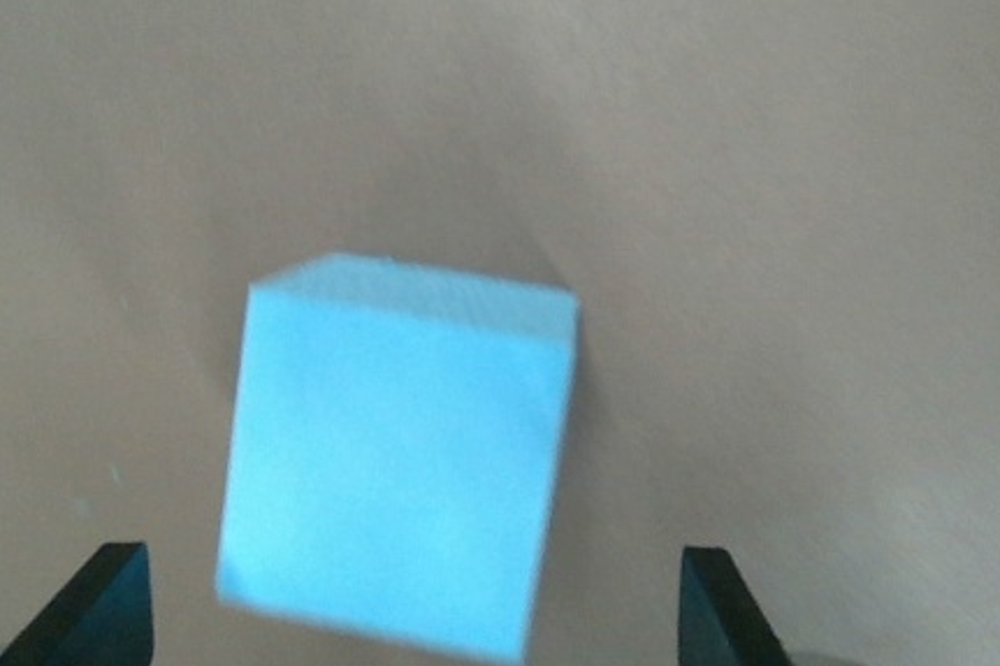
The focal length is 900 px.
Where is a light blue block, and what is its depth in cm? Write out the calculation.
Location: (404, 388)
Opposite edges: (234, 426), (552, 479)
Size in the image = √((552 − 234)² + (479 − 426)²) = 322 px
Actual size ≈ 5.9 cm
Depth = focal length × actual size ÷ size in the image = 900 × 5.9 ÷ 322 = 16.5 cm
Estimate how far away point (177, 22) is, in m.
0.22
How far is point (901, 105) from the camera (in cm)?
20.1
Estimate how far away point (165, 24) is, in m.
0.22
